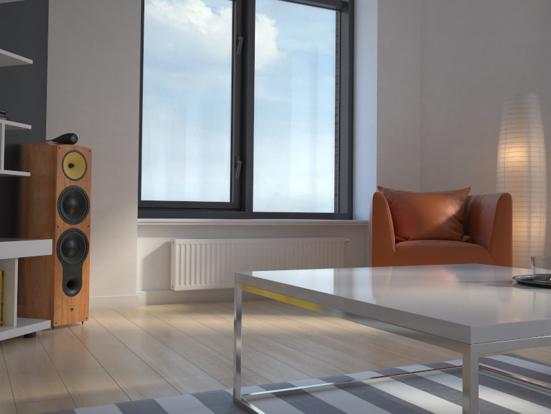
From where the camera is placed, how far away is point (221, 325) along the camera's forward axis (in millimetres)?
3541

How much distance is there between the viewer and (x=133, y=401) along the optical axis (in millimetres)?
2057

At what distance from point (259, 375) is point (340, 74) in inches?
139

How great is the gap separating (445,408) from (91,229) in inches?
105

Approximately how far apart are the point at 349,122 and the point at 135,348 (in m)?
3.04

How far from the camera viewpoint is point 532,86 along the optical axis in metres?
4.91

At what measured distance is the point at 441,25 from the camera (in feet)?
16.9

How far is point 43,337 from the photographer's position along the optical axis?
123 inches

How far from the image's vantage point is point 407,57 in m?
5.13

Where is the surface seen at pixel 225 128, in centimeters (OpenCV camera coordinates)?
(-40, -62, 489)

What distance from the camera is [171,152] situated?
469 centimetres

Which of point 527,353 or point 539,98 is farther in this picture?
point 539,98

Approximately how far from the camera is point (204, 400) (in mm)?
2071

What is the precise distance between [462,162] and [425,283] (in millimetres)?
3508

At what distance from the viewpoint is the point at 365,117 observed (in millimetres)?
5129

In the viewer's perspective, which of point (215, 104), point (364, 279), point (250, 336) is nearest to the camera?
point (364, 279)

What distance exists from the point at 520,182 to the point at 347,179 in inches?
56.0

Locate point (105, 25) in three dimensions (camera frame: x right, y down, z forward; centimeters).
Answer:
(-112, -120, 401)

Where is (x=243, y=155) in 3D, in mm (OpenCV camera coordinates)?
(-257, -415, 4894)

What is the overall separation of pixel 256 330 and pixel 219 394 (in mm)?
1263

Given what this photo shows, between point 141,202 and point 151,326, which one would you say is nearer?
point 151,326

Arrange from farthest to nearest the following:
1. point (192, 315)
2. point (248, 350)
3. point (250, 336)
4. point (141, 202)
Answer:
point (141, 202)
point (192, 315)
point (250, 336)
point (248, 350)

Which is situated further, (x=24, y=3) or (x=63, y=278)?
(x=24, y=3)
